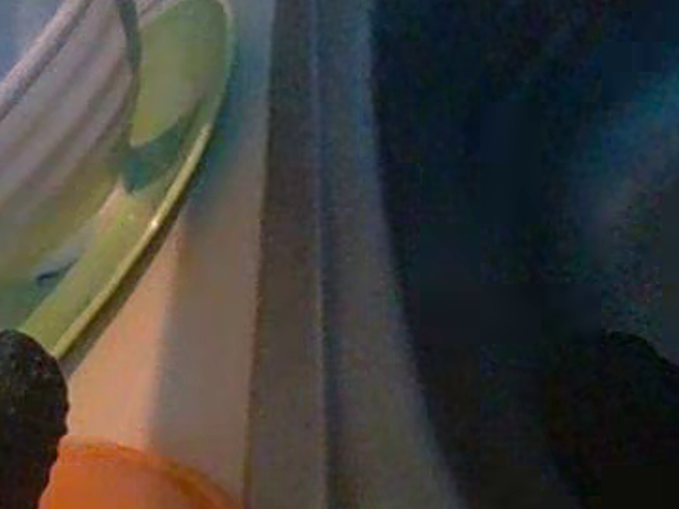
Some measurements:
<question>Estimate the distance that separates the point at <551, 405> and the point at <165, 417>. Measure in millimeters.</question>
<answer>About 107 mm.</answer>
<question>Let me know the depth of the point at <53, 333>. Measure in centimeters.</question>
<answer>About 21.5 cm.</answer>
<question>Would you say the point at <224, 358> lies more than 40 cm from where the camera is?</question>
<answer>No.</answer>
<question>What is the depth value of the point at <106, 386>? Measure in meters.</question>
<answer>About 0.201 m.</answer>
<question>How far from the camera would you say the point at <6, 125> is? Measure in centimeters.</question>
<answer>About 18.9 cm.</answer>
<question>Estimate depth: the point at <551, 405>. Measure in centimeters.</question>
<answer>About 9.9 cm.</answer>
